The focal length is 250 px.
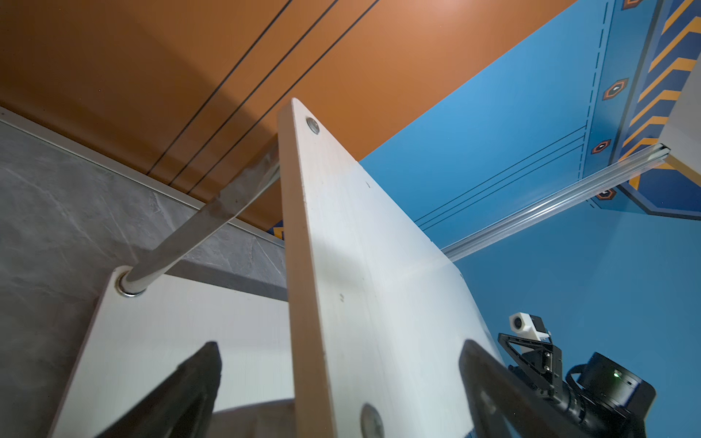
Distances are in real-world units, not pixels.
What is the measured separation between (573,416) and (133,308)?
623mm

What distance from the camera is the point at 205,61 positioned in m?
0.343

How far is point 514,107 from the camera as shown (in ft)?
1.664

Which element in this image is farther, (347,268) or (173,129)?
(173,129)

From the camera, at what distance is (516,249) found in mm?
820

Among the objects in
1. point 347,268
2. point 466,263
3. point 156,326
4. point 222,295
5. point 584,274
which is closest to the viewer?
point 347,268

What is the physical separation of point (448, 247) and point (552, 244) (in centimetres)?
30.1

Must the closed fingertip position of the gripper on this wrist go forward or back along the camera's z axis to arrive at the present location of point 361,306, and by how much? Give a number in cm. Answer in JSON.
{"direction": "forward", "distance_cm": 2.3}

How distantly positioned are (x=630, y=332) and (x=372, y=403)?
2.975 ft

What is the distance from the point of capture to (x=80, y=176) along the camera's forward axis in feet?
1.158

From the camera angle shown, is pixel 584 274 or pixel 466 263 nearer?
pixel 584 274

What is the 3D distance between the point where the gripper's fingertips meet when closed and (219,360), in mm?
46

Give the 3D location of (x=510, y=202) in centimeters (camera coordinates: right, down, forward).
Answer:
(53.6, -3.6, 77.9)

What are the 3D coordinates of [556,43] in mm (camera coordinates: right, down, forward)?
(370, -274, 421)

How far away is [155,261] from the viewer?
0.850 ft

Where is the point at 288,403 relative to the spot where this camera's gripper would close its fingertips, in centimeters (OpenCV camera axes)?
(-2.1, 2.3, 0.8)

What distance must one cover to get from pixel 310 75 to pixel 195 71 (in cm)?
16.3

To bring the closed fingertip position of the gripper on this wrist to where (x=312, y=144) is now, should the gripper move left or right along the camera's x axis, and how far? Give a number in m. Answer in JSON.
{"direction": "left", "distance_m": 0.019}

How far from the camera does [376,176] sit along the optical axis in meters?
0.581

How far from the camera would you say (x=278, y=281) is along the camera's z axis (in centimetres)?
56.9

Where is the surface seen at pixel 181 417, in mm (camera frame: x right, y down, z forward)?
(-47, 56, 72)

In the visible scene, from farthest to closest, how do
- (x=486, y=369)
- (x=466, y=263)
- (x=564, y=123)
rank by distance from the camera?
(x=466, y=263) > (x=564, y=123) > (x=486, y=369)

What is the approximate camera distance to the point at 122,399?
0.237 meters

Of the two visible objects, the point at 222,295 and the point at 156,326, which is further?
the point at 222,295

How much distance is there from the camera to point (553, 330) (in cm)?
69.7

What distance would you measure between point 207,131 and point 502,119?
0.584 m

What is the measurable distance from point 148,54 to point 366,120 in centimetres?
33.4
